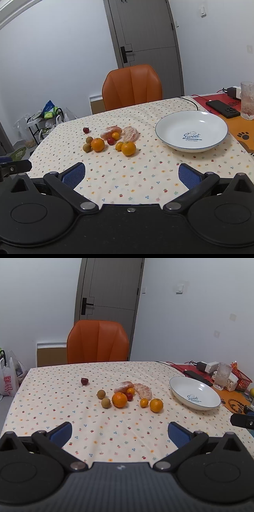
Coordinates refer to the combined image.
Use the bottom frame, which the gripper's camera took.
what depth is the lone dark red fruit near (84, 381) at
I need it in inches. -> 18.4 inches.
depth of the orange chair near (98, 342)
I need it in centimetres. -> 111.9 centimetres.
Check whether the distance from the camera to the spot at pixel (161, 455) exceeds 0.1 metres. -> Yes.
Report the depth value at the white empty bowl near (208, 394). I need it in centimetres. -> 50.4 centimetres.
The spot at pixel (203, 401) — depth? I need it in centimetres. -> 48.1 centimetres.
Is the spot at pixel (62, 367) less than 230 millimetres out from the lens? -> No.
